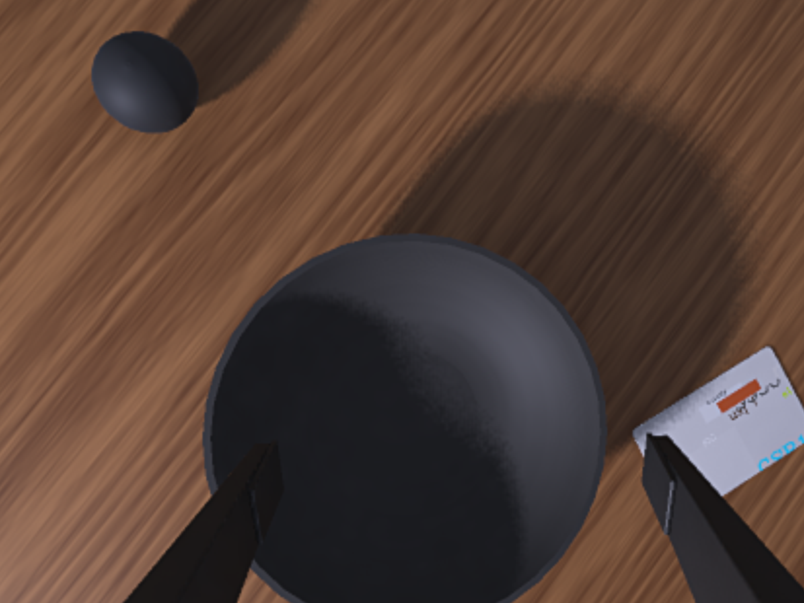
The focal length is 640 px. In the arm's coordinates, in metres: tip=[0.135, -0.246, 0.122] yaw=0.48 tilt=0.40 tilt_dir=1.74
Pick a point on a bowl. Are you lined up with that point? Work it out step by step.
Bowl: at (411, 432)
Where the gripper would land: (428, 402)
Offset right in the picture ≈ -0.008 m
Offset up in the picture ≈ -0.014 m
Picture right, in the arm's axes = (cos(yaw), sin(yaw)) = (cos(0.48), sin(0.48)) = (0.887, 0.462)
Picture up, in the arm's axes = (-sin(yaw), cos(yaw)) = (-0.462, 0.887)
Move = offset right · picture right + offset up · picture up = -0.008 · (0.887, 0.462) + (-0.014) · (-0.462, 0.887) = (-0.001, -0.016) m
New position = tip + move = (0.135, -0.246) + (-0.001, -0.016) = (0.134, -0.262) m
Distance to move = √((-0.001)² + (-0.016)²) = 0.016 m
Lined up (within 0.02 m)? 0.016 < 0.02, so yes
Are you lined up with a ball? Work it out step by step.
Ball: at (145, 82)
Where the gripper would land: (428, 402)
Offset right in the picture ≈ -0.111 m
Offset up in the picture ≈ 0.134 m
Picture right, in the arm's axes = (cos(yaw), sin(yaw)) = (cos(0.48), sin(0.48)) = (0.887, 0.462)
Picture up, in the arm's axes = (-sin(yaw), cos(yaw)) = (-0.462, 0.887)
Move = offset right · picture right + offset up · picture up = -0.111 · (0.887, 0.462) + 0.134 · (-0.462, 0.887) = (-0.160, 0.068) m
New position = tip + move = (0.135, -0.246) + (-0.160, 0.068) = (-0.025, -0.178) m
Distance to move = √((-0.160)² + 0.068²) = 0.174 m
Lined up (within 0.02 m)? 0.174 ≥ 0.02, so no
